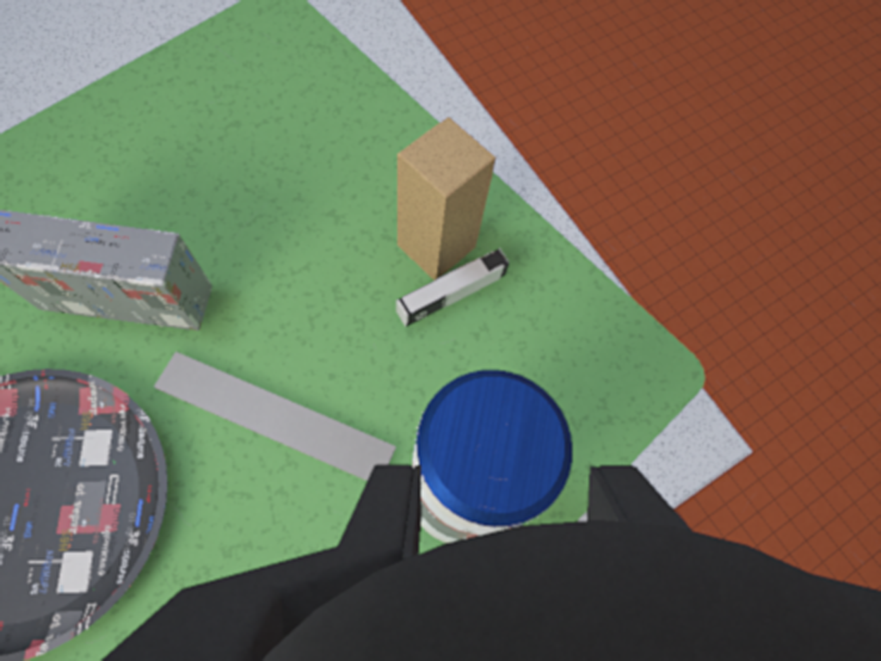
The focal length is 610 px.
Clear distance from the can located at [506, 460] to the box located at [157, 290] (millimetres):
145
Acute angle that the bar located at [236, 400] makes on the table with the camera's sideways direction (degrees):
23
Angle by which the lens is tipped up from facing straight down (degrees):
22
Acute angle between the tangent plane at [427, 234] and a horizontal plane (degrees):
90
